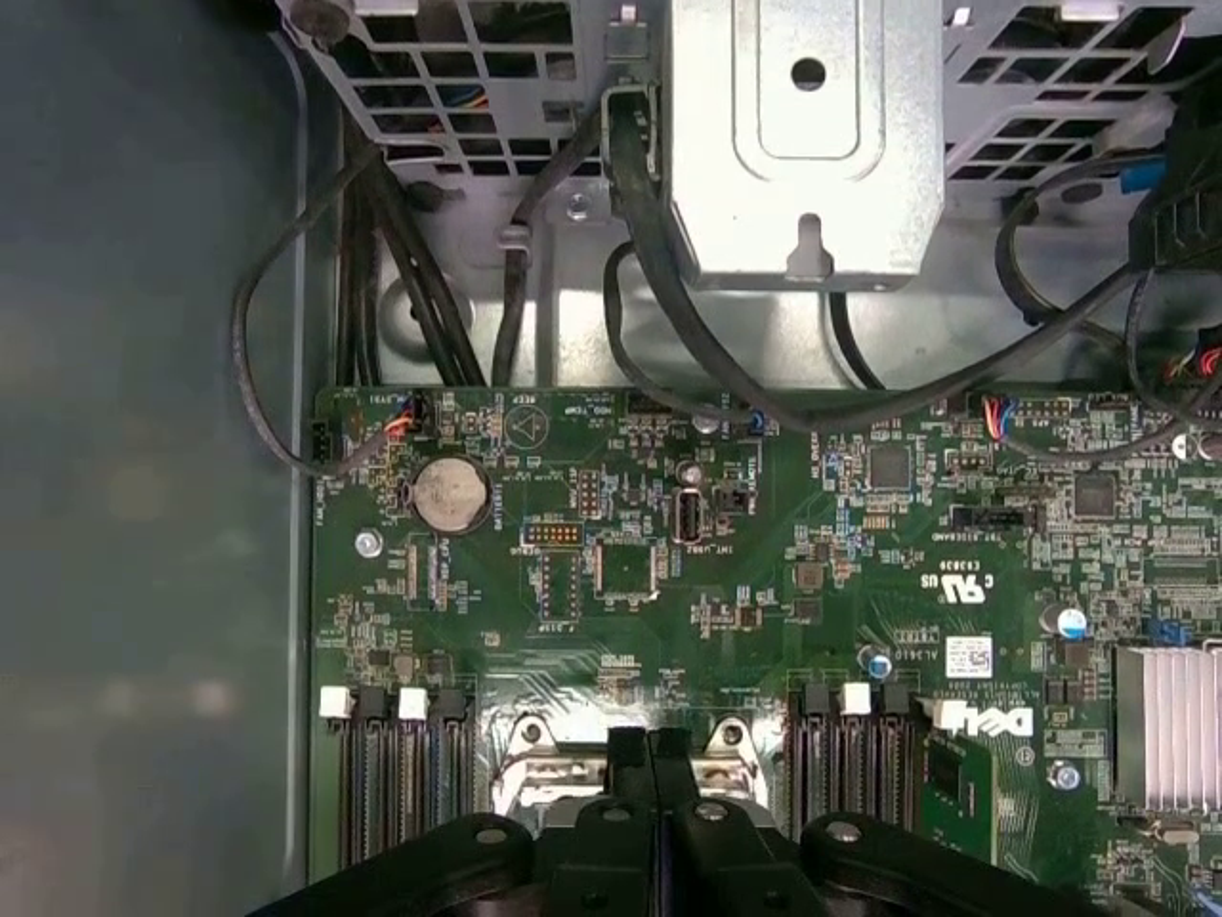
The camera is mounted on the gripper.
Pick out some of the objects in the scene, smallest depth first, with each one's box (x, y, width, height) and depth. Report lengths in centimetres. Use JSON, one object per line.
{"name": "black cable", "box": [611, 96, 521, 336], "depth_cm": 14.4}
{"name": "black cable", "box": [493, 105, 108, 281], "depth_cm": 18.8}
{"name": "silver heat sink", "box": [1115, 648, 107, 164], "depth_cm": 19.9}
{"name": "black cable", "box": [995, 153, 162, 202], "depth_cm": 20.0}
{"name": "silver metal bracket", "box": [493, 714, 275, 102], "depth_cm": 20.5}
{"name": "black memory slot", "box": [338, 722, 25, 145], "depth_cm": 20.7}
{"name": "black memory slot", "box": [391, 722, 39, 120], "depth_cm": 20.7}
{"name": "black memory slot", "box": [874, 716, 39, 111], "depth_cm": 20.7}
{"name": "black memory slot", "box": [836, 716, 33, 98], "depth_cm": 20.7}
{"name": "green motherboard", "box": [309, 390, 913, 523], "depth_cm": 21.1}
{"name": "black cable", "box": [829, 292, 57, 100], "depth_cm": 21.7}
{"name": "black cable", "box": [603, 243, 151, 179], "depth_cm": 21.9}
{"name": "black cable", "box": [367, 162, 120, 224], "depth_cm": 21.9}
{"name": "black cable", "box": [363, 172, 103, 214], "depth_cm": 22.0}
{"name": "black cable", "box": [334, 185, 27, 201], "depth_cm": 22.6}
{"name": "silver metal bracket", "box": [498, 224, 35, 40], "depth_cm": 22.6}

